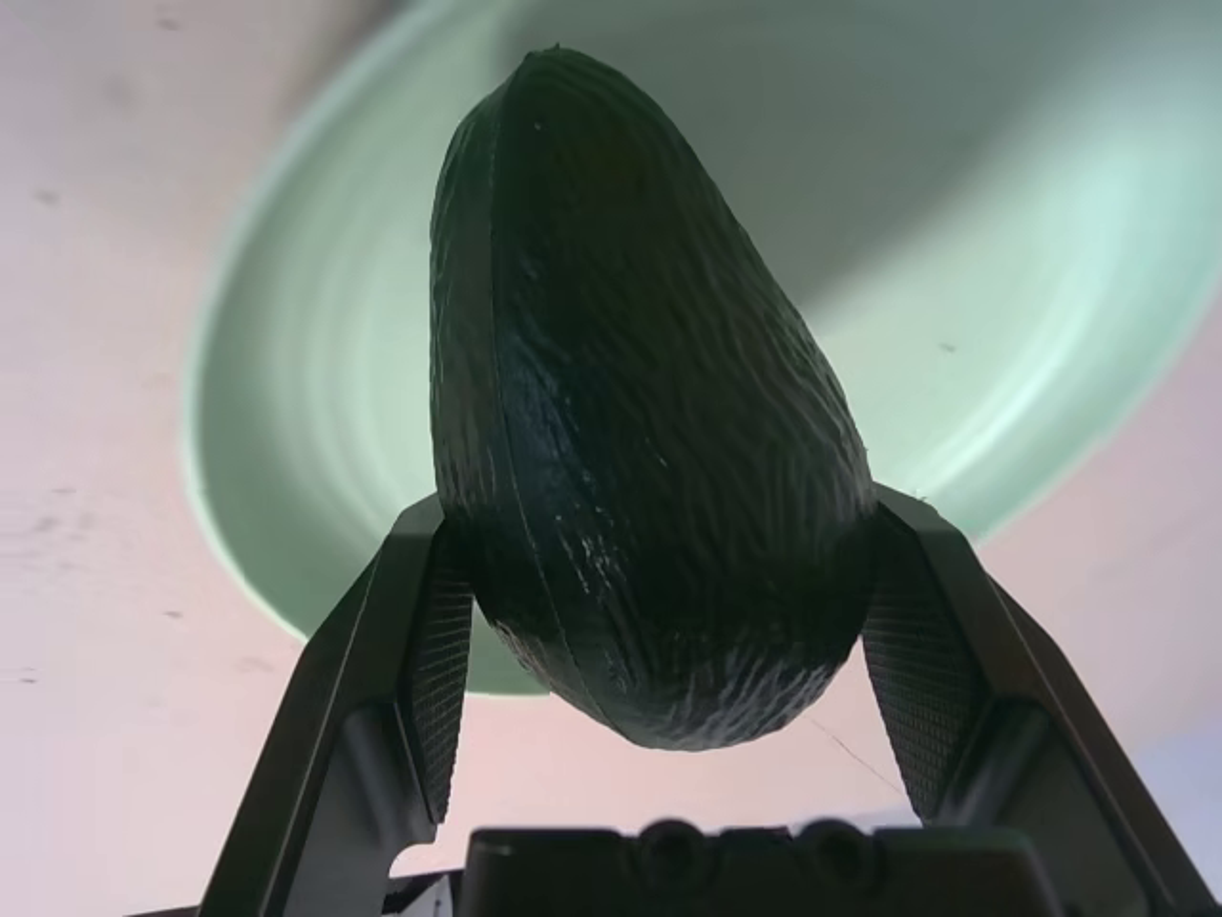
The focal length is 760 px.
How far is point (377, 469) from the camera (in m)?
0.179
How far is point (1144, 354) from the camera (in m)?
0.176
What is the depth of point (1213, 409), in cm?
23.0
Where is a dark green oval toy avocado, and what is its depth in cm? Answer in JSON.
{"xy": [655, 488], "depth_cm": 8.5}
